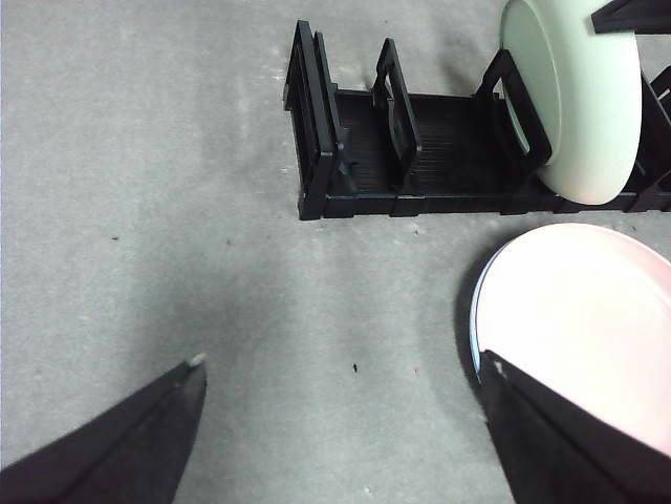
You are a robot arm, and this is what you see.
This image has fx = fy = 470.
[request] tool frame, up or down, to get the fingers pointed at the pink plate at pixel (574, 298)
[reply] down
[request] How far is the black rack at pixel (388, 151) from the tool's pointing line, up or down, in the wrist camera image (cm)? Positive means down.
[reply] -1.2
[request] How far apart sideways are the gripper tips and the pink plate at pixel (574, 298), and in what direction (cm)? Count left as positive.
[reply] -18.3
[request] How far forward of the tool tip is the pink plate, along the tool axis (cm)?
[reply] 24.1
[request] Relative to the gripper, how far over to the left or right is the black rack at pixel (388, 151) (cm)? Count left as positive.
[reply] -3.6
